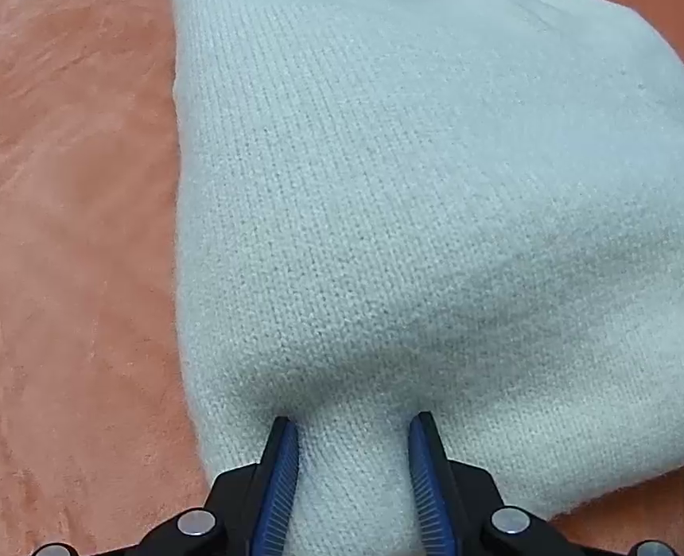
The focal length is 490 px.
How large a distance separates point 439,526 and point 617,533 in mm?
114

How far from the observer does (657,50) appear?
0.200 metres

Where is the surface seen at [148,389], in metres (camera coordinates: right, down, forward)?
(-0.070, 0.039, 0.163)

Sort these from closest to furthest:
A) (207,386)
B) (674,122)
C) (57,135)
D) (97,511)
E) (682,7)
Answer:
(207,386) → (97,511) → (674,122) → (57,135) → (682,7)

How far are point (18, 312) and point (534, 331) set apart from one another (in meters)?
0.198

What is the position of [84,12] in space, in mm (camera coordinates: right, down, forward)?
(-203, -213, 309)

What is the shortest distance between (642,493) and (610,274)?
0.301 ft

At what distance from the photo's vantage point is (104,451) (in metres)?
0.151

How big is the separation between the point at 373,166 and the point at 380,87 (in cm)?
3.2

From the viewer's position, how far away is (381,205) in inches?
4.78

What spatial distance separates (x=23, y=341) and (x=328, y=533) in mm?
147

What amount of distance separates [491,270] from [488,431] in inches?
1.69

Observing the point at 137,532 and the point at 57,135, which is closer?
the point at 137,532

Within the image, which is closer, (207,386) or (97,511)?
(207,386)

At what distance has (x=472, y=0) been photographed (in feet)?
0.635

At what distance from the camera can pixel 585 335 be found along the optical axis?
126mm

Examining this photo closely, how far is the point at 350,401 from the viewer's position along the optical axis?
117 millimetres

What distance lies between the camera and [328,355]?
0.112 m

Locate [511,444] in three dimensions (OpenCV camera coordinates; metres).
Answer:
(0.045, 0.044, 0.121)

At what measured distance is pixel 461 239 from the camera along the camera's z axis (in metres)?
0.117

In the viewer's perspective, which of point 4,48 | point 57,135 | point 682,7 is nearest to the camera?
point 57,135

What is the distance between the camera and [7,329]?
0.173 meters
